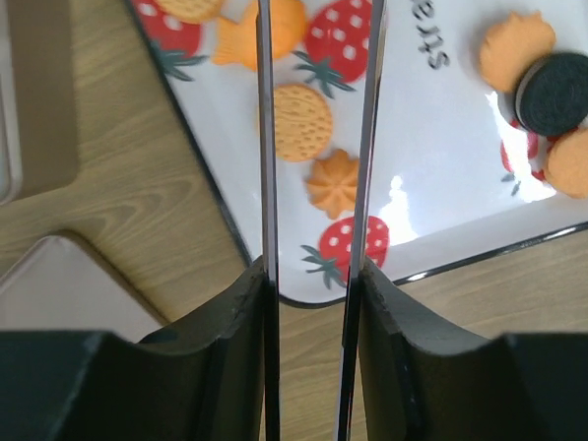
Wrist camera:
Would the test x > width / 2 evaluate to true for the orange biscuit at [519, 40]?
yes
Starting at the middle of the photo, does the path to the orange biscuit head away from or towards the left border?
away from
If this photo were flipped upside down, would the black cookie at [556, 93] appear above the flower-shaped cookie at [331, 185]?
no
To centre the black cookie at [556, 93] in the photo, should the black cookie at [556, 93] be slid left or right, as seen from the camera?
left
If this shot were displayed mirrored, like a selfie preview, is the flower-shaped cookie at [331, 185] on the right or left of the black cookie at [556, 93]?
right
